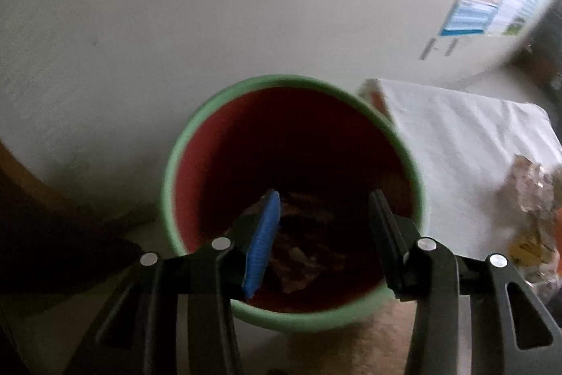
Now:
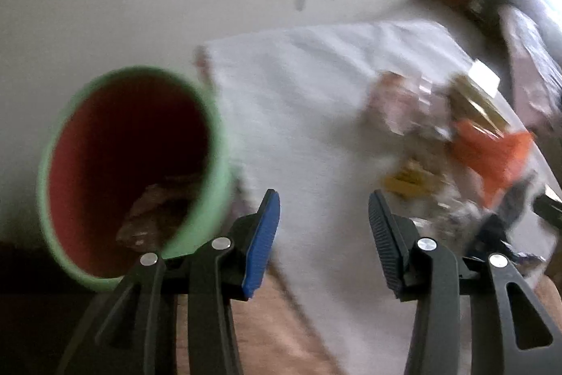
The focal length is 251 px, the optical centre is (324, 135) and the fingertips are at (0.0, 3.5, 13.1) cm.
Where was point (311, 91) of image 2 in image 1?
[466, 158]
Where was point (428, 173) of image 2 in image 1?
[545, 248]
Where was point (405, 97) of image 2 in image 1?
[529, 181]
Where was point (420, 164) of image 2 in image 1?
[541, 241]
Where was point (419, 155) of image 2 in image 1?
[541, 234]
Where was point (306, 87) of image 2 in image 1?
[462, 152]
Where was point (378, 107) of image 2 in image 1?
[514, 187]
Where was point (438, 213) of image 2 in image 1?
[537, 279]
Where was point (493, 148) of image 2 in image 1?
out of view
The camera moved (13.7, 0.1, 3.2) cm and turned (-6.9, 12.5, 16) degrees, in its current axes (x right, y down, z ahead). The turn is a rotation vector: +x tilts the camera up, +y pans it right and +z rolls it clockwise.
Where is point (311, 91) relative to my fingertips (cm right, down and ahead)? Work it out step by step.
In image 1: (466, 158)
Lens distortion: too large to triangulate
Estimated depth ~ 30.5 cm
Right of the camera = (x - centre x) * depth / focal length = (311 - 324) * 30.5 / 251 = -1.6 cm
Down from the camera = (y - centre y) * depth / focal length = (91 - 135) * 30.5 / 251 = -5.3 cm
From the fingertips = (right, down, depth) - fingertips = (-1.6, -5.3, 30.5) - (0.0, 3.5, 13.1) = (-1.6, -8.8, 17.4) cm
If I closed now, would that point be between the fingertips? no
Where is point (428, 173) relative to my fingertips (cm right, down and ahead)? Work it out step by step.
In image 1: (545, 248)
Lens distortion: too large to triangulate
Estimated depth ~ 21.4 cm
Right of the camera ~ 9.5 cm
Down from the camera ~ 3.5 cm
From the fingertips = (right, down, depth) - fingertips = (9.5, 3.5, 21.4) - (0.0, 3.5, 13.1) = (9.5, 0.0, 8.3) cm
If I closed now, would that point be between the fingertips? no
